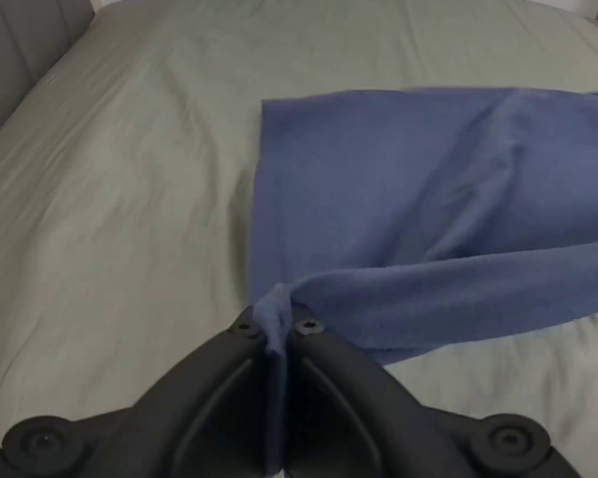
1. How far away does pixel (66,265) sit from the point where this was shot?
0.242m from the camera.
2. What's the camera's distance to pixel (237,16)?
About 0.470m from the camera.
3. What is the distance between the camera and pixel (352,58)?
I'd estimate 0.389m.
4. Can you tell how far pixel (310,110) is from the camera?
I'd say 0.309m.
